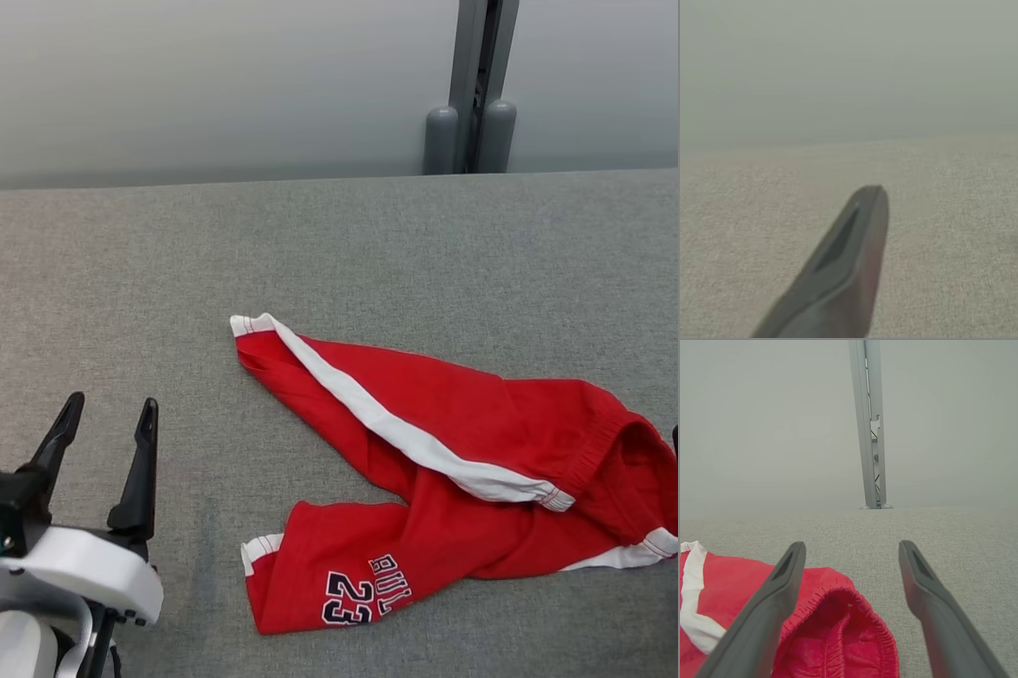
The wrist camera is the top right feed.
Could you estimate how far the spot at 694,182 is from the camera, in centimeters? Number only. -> 40.7
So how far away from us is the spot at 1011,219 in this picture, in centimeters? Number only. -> 30.4
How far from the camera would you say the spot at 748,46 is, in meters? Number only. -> 0.691
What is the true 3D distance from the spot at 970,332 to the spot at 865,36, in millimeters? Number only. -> 500
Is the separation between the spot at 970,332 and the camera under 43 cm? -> Yes
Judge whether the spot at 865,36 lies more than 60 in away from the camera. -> No
